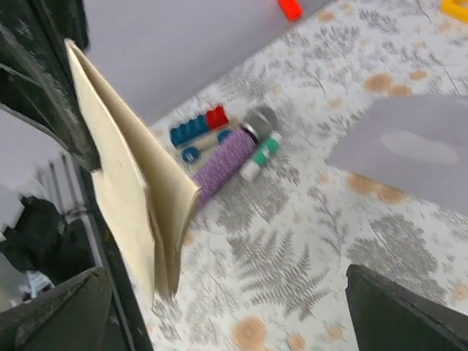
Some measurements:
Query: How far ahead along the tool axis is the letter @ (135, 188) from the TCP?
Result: 11mm
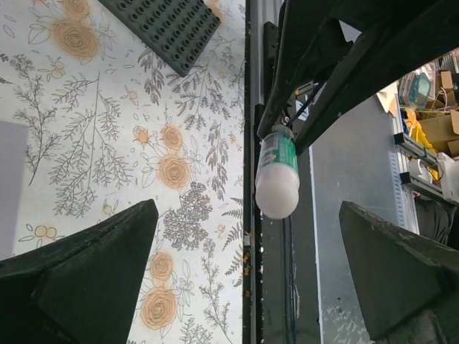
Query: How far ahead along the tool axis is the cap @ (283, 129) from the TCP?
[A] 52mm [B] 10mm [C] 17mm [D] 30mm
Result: A
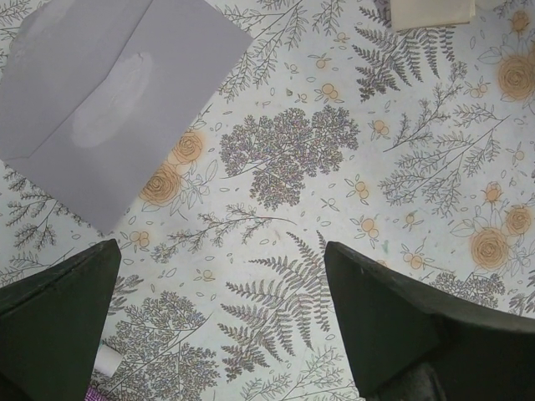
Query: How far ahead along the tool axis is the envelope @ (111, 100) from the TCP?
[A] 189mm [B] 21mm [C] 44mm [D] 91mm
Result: A
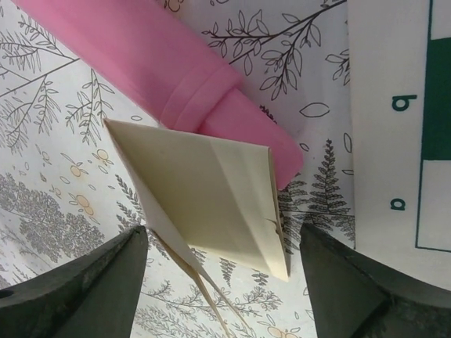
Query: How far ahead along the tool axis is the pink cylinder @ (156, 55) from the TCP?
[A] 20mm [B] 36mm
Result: A
